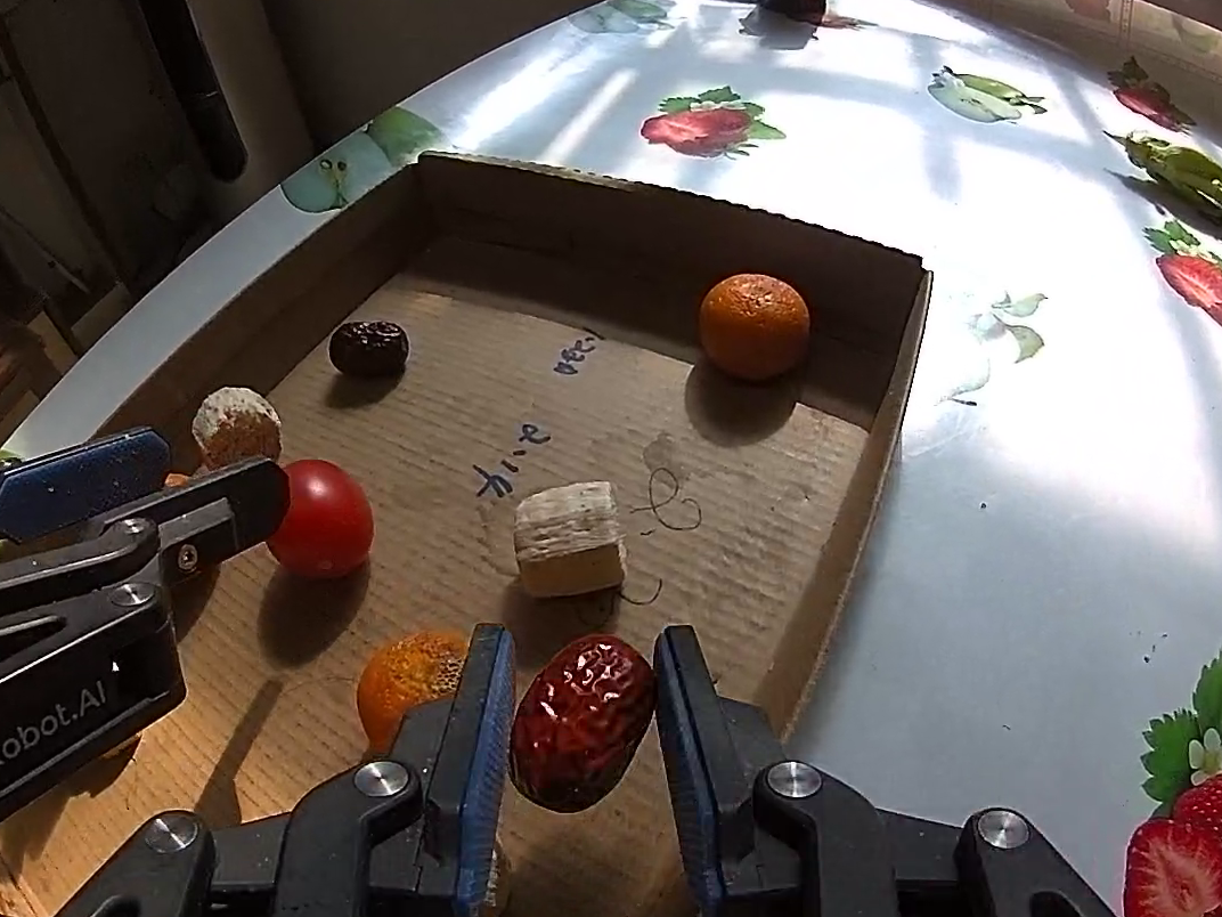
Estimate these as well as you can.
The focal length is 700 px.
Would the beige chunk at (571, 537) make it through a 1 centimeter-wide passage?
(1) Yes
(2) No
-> (2) No
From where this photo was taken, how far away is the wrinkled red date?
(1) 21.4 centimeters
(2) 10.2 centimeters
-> (2) 10.2 centimeters
